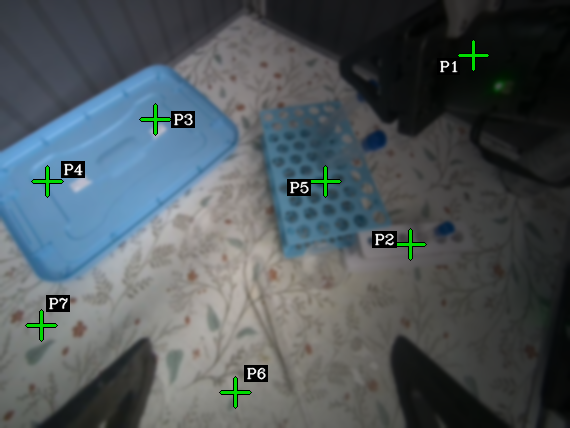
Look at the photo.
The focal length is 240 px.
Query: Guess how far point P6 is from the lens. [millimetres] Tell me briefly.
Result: 269 mm from the camera.
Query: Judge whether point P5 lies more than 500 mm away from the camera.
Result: no
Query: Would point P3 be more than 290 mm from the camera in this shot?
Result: yes
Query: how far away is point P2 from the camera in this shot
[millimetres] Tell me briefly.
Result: Close to 305 mm.
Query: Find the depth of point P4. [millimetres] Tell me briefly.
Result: I'd say 346 mm.
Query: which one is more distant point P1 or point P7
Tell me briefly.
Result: Farther: point P7
